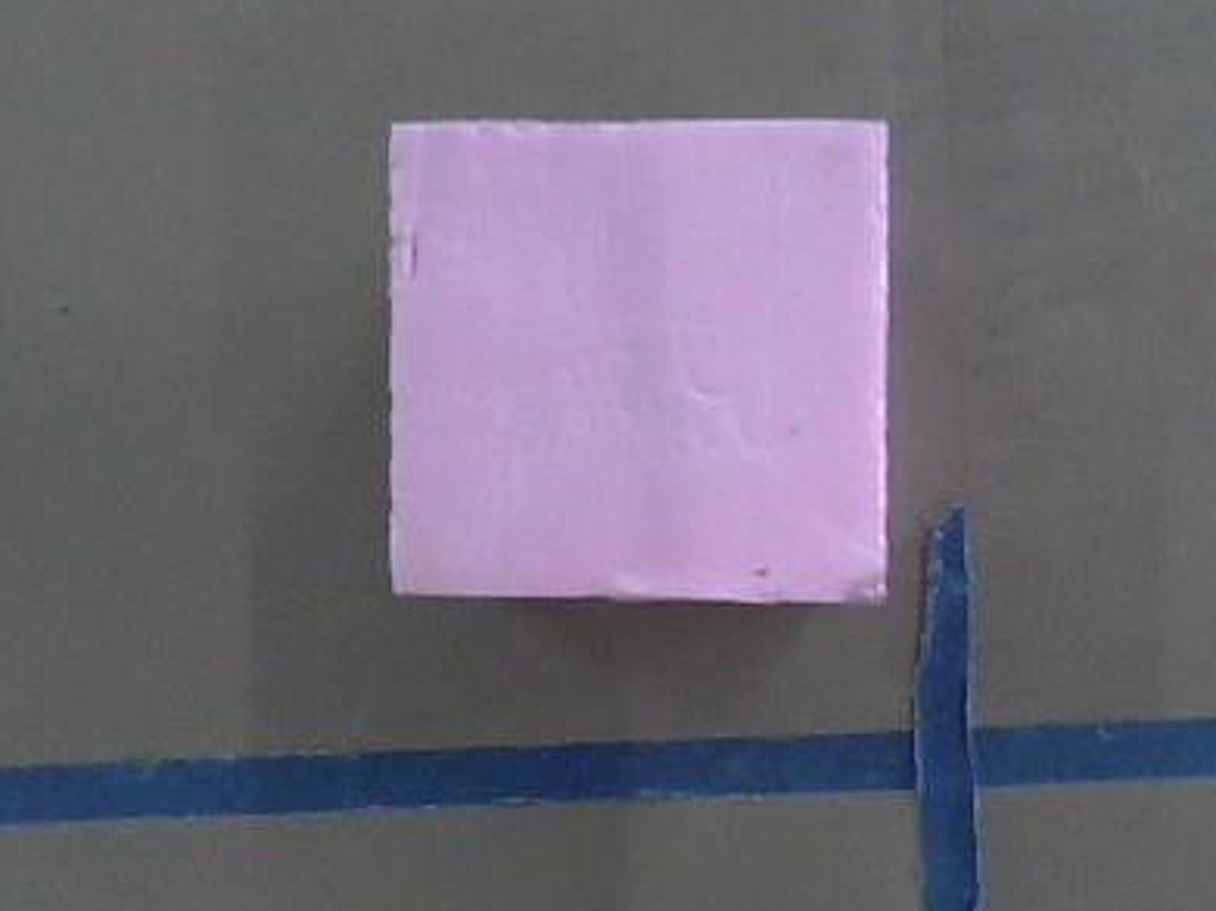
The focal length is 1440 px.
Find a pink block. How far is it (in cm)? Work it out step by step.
Location: (645, 309)
Edges: (393, 362), (884, 362)
Span in pixels = 884 - 393 = 491 px
True span ≈ 6.0 cm
Distance = focal length * true span / span in pixels = 1440 * 6.0 / 491 = 17.6 cm
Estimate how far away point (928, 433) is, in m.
0.234
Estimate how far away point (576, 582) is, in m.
0.176
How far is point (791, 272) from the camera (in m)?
0.174
